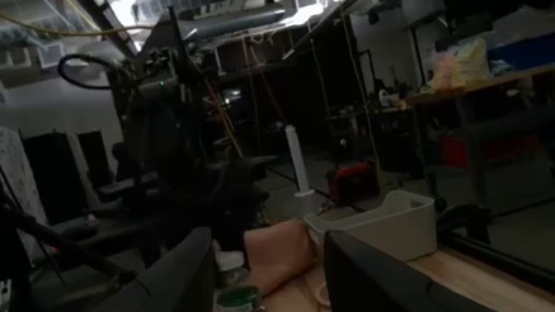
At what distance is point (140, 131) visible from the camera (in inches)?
16.88

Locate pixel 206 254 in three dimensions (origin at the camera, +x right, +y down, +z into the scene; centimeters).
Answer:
(-1.6, 2.1, 8.7)

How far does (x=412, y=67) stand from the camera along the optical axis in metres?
5.360

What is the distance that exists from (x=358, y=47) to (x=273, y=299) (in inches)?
201.35

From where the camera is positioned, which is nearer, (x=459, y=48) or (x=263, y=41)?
(x=459, y=48)

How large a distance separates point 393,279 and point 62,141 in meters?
5.387

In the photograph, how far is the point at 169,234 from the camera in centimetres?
119.5

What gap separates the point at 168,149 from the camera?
0.432 meters

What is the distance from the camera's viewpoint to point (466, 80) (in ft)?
9.620

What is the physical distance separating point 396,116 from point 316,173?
3.968 feet

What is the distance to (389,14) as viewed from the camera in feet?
17.743

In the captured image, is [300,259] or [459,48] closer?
[300,259]

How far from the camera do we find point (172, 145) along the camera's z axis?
433 mm

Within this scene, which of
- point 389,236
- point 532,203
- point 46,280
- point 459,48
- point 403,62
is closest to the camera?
point 389,236

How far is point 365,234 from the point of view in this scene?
2.121ft

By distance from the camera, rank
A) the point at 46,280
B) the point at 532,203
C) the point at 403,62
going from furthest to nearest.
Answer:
1. the point at 403,62
2. the point at 532,203
3. the point at 46,280

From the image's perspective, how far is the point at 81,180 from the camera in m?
4.854

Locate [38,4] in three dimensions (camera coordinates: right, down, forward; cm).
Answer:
(-237.0, -150.9, 390.7)

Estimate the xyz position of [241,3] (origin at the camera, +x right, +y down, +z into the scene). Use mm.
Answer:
(-467, -1941, 5299)

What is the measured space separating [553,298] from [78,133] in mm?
5215

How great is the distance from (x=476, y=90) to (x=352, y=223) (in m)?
2.750

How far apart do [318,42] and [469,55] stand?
2784 mm

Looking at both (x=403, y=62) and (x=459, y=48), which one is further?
(x=403, y=62)
